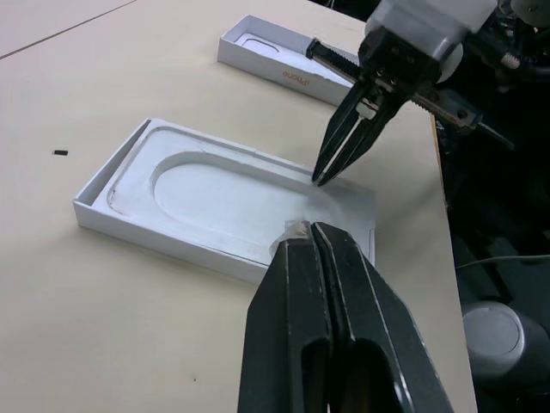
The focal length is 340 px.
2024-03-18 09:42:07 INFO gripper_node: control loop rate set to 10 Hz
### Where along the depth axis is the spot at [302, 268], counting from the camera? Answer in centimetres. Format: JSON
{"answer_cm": 6.9}

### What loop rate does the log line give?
10 Hz

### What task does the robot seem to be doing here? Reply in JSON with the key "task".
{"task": "handling an open white box on a table with two grippers"}

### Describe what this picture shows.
Two dark robot grippers are at an open white box with a rounded recess inside, on a pale table with another white box behind it.

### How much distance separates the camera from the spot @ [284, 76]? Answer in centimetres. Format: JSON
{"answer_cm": 36.2}

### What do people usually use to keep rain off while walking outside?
An umbrella

